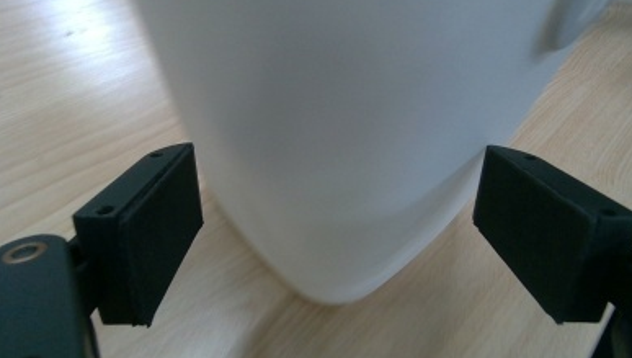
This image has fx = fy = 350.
In this photo, does the spot at 484,195 lie less than 0.2 metres from the point the shot was taken from? Write 1 for yes and 0 for no.
Answer:
1
What's the z-distance of the spot at 221,316 from the camera, in m?
Answer:
roughly 0.136 metres
The spot at 90,141 nearer to the lens than the spot at 111,335? Write 1 for yes and 0 for no.
Answer:
0
What's the camera depth reading for the spot at 95,33, in m?
Answer:
roughly 0.266 metres
